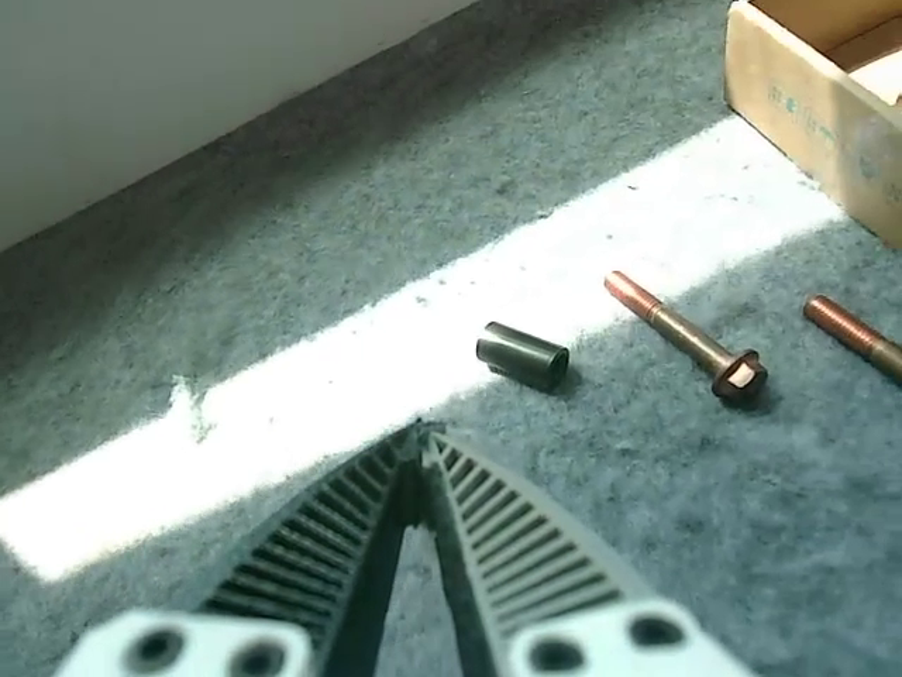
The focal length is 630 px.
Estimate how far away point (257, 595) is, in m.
0.085
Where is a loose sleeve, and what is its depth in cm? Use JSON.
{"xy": [522, 354], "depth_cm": 24.9}
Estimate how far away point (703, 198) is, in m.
0.284
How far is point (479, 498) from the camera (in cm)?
10.7
